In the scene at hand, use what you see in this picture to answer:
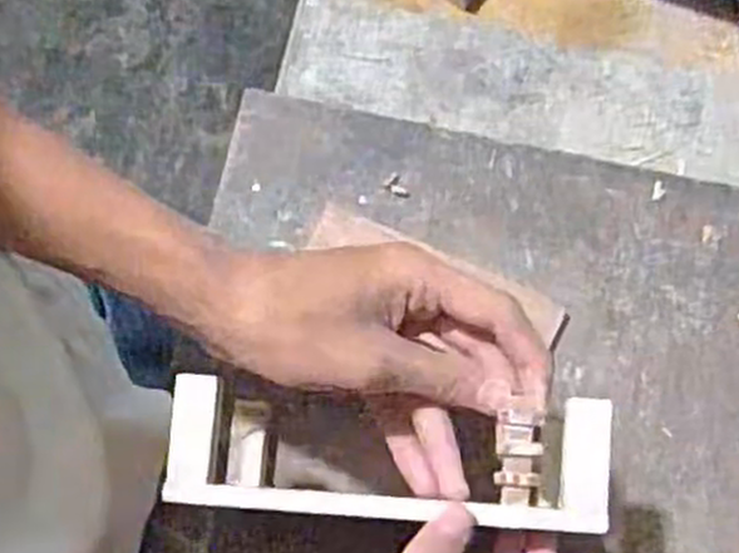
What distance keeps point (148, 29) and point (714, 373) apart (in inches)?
50.38

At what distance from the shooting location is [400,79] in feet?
2.040

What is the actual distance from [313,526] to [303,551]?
0.048ft

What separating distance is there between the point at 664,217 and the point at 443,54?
18.5cm

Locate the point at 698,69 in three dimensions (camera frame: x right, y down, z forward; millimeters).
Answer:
(208, -130, 602)

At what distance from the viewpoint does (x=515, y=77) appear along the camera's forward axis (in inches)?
24.04

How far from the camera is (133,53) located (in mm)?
1560

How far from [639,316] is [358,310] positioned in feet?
0.673

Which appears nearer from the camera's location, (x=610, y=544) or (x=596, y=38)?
(x=610, y=544)

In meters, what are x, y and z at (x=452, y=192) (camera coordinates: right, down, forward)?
(0.047, -0.047, 0.541)

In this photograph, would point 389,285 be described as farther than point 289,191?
No

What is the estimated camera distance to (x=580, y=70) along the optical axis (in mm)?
610

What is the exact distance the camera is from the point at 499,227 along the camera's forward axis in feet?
1.756

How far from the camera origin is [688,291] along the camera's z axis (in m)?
0.517

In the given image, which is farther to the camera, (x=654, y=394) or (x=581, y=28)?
(x=581, y=28)

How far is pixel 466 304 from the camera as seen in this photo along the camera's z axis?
1.257 feet

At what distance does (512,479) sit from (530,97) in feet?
1.020

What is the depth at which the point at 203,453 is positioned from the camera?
39.2 cm

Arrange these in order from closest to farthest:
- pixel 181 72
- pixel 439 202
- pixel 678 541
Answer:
pixel 678 541 → pixel 439 202 → pixel 181 72

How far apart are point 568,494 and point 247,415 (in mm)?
195

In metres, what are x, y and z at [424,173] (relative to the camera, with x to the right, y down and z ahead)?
(0.032, -0.058, 0.546)

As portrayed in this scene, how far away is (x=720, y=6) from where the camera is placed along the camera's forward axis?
0.604 metres

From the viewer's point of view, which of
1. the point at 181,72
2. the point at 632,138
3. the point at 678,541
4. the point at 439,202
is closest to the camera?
the point at 678,541
